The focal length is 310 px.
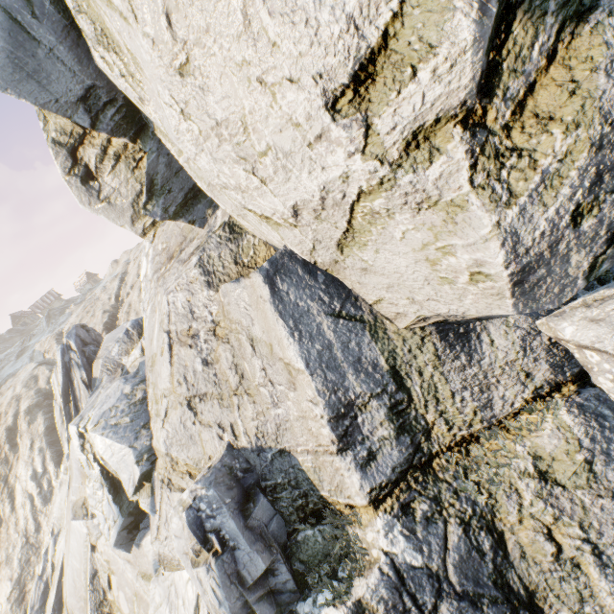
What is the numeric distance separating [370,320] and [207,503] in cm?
554

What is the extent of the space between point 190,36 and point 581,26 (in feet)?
14.7

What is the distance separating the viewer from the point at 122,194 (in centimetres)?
1104

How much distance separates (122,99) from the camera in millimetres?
7922

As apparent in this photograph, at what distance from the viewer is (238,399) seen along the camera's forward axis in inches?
321

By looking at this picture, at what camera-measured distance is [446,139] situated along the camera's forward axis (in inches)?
123

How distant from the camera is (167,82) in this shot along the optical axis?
16.4ft

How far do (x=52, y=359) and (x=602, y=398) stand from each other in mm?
47560

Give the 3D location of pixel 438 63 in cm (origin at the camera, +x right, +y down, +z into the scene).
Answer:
(109, -201, 254)

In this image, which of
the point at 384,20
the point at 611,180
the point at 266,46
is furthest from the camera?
the point at 266,46

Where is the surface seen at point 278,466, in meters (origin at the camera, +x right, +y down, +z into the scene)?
(-0.69, 3.88, 7.46)

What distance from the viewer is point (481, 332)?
550 centimetres

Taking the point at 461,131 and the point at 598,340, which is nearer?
the point at 461,131

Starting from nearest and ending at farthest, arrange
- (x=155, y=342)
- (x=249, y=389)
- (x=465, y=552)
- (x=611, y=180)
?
1. (x=611, y=180)
2. (x=465, y=552)
3. (x=249, y=389)
4. (x=155, y=342)

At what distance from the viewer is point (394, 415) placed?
5.96 m

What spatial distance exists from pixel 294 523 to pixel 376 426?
347 centimetres

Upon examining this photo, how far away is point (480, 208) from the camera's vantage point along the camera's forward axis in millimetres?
3303

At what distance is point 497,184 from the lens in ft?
10.4

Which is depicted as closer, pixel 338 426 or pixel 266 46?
pixel 266 46

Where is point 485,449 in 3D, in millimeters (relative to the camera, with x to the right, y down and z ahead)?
(3151, 2509, 5406)

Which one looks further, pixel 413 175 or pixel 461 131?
pixel 413 175

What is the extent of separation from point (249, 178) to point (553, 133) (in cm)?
421

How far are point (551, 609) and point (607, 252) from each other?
5890 millimetres
